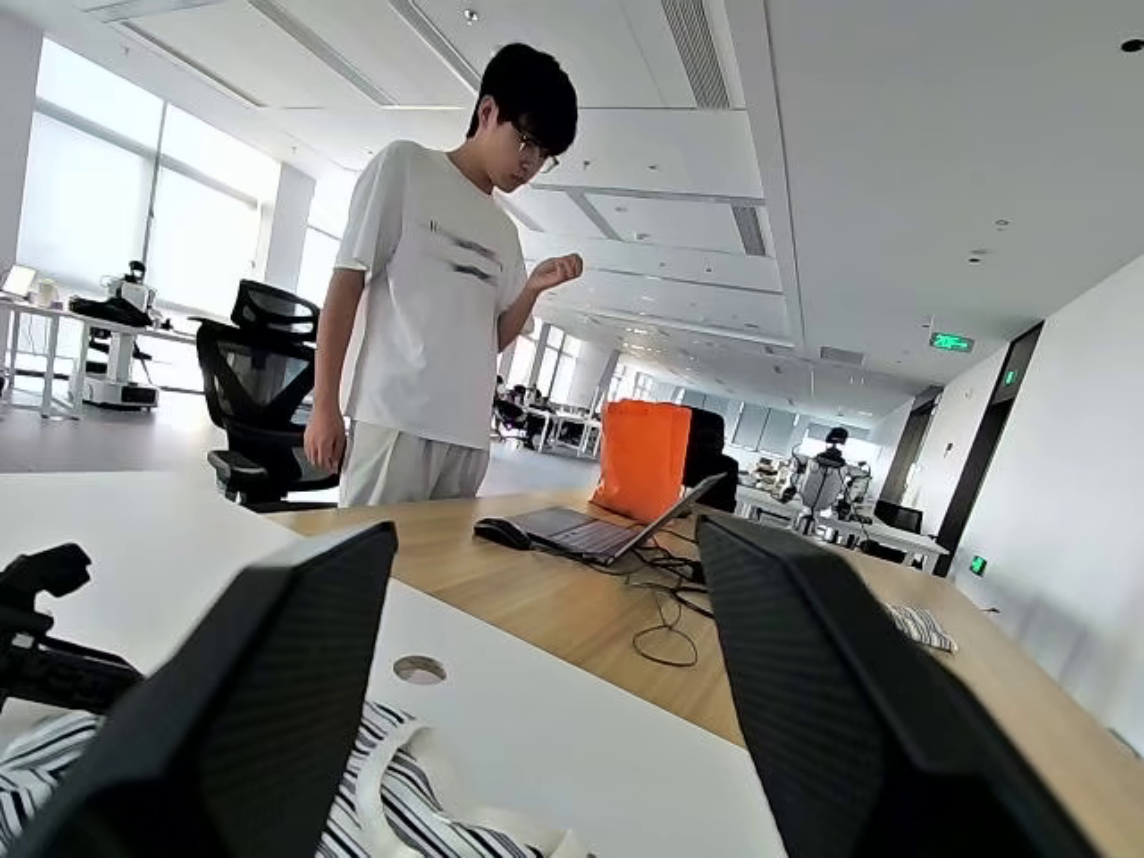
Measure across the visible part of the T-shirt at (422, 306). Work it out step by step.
Real size ≈ 51.7 cm
Endpoints: (395, 428), (454, 166)
Size in the image = √((454 - 395)² + (428 - 166)²) = 269 px
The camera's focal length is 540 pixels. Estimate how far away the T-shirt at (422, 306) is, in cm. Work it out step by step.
Distance = focal length · real size / size in the image = 540 · 51.7 / 269 = 103.8 cm
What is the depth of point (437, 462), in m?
1.116
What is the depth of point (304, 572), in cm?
7.0
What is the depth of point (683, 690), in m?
0.552
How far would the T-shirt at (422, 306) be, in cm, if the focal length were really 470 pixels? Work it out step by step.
Distance = focal length · real size / size in the image = 470 · 51.7 / 269 = 90.3 cm
